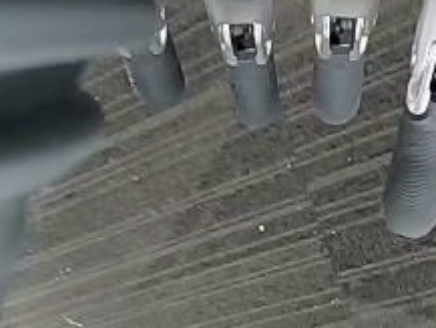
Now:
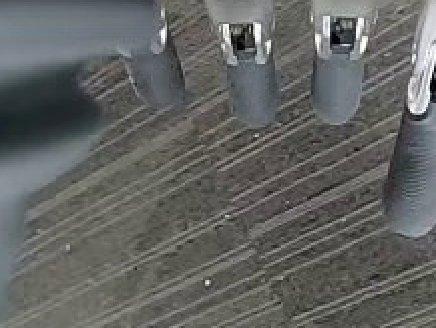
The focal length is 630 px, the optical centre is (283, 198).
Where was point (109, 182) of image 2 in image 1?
[179, 118]
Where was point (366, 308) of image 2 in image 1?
[414, 273]
